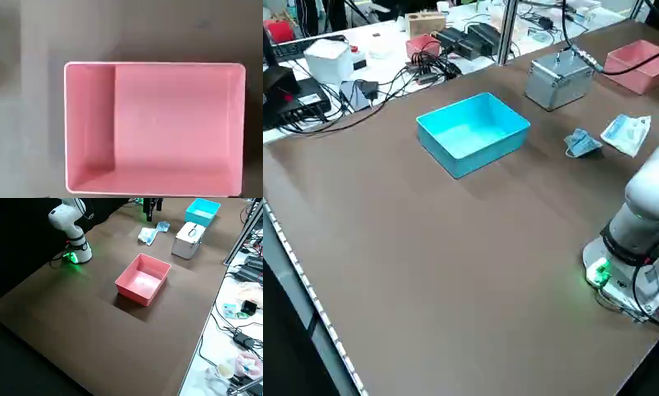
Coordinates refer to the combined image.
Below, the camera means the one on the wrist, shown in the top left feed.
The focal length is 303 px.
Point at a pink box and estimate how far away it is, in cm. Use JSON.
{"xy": [155, 131], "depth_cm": 56.3}
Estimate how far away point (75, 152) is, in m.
0.50
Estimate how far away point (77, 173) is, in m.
0.51
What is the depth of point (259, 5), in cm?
52.7
